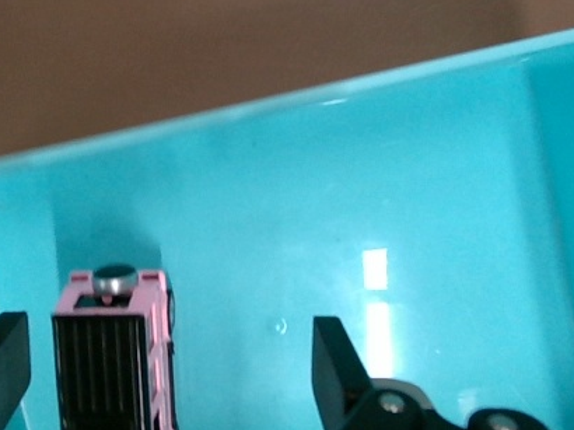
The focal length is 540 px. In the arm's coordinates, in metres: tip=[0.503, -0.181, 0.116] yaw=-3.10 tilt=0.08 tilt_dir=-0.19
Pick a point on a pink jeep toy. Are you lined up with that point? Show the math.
Pink jeep toy: at (114, 373)
Where the gripper would land: (206, 227)
Gap right in the image ~ -0.036 m
Gap up in the image ~ -0.050 m
Image right, in the arm's axes = (cos(yaw), sin(yaw)) = (cos(-3.10), sin(-3.10)) = (-0.999, -0.042)
Image up, in the arm's axes = (-sin(yaw), cos(yaw)) = (0.042, -0.999)
Move = gap right * image right + gap up * image up = -0.036 * (-0.999, -0.042) + (-0.050) * (0.042, -0.999) = (0.034, 0.051) m
Goal = tip + move = (0.503, -0.181) + (0.034, 0.051) = (0.537, -0.130) m
Length of the move = sqrt(0.034**2 + 0.051**2) = 0.061 m
Lined up (within 0.02 m)? 0.061 >= 0.02, so no
